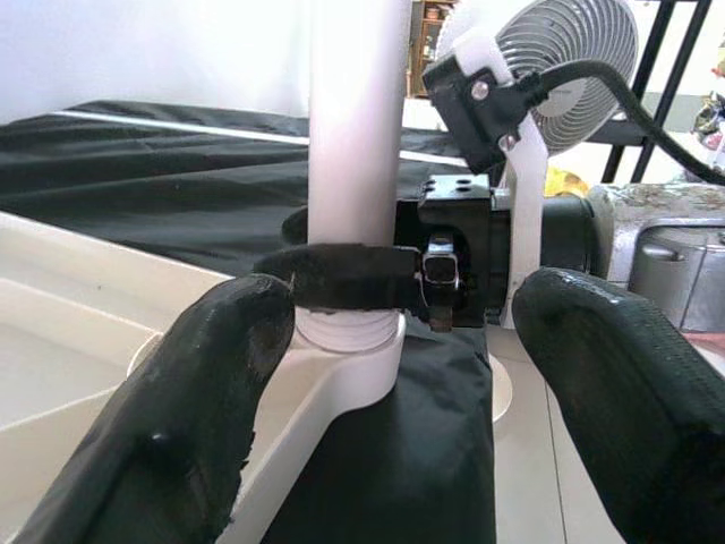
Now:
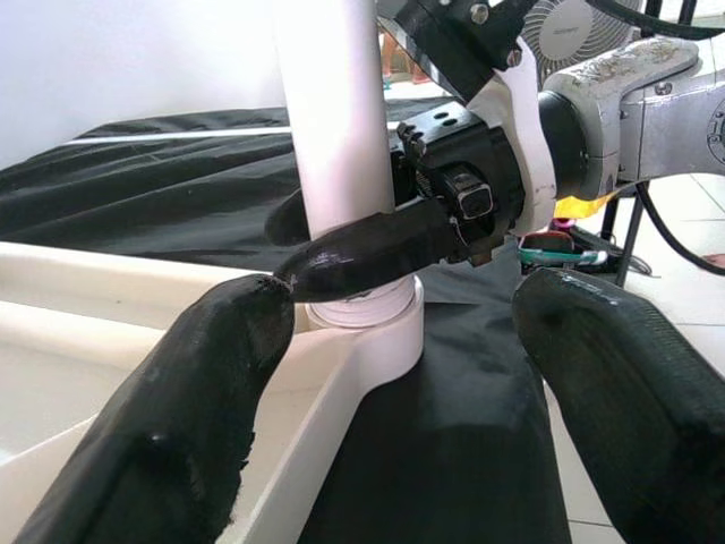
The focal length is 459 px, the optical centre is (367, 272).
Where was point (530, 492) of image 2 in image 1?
[470, 527]
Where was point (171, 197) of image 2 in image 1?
[158, 188]
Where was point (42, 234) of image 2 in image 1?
[18, 203]
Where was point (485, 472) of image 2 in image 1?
[431, 503]
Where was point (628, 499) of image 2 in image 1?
on the gripper
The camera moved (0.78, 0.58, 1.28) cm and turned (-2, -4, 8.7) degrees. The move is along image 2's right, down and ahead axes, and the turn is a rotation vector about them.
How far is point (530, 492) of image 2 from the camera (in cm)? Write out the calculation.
Match in image 1: (470, 527)
Lens distortion: small
Corrected for the turn = (470, 527) rotated by (2, 4, -8.7) degrees = (539, 491)
Shift in x = 539 - 530 = 9 px, too small to triangulate
Depth by eye ≈ 16.9 cm
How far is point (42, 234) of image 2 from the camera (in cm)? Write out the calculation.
Match in image 1: (18, 203)
Lens distortion: small
Corrected for the turn = (18, 203) rotated by (2, 4, -8.7) degrees = (58, 239)
Shift in x = 58 - 42 = 16 px
Pixels from centre = 58 - 367 = -309 px
Depth = (focal length · move right - pixels from centre · move ahead) / shift = (459 · 0.78 - (-309) · 1.28) / 16 = (358.02 - (-395.52)) / 16 = 753.54 / 16 = 47.1 cm
